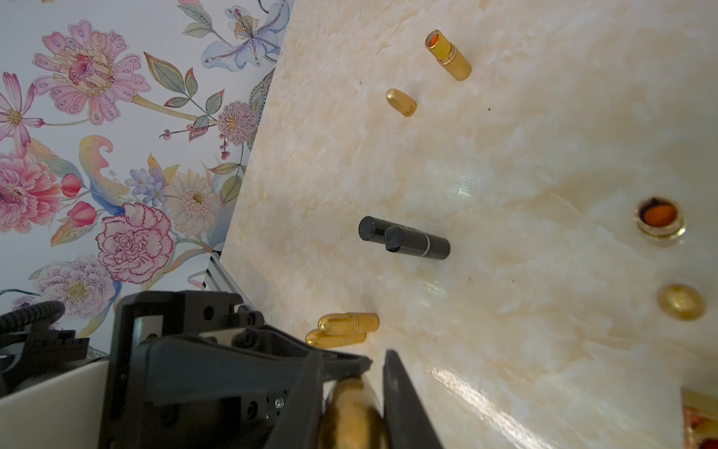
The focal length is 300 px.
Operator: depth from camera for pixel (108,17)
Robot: About 47.3 centimeters
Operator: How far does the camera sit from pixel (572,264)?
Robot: About 22.0 centimeters
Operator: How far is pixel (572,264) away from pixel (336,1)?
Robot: About 50.7 centimeters
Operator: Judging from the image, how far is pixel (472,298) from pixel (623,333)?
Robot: About 9.7 centimeters
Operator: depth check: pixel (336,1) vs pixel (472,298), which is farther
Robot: Pixel (336,1)
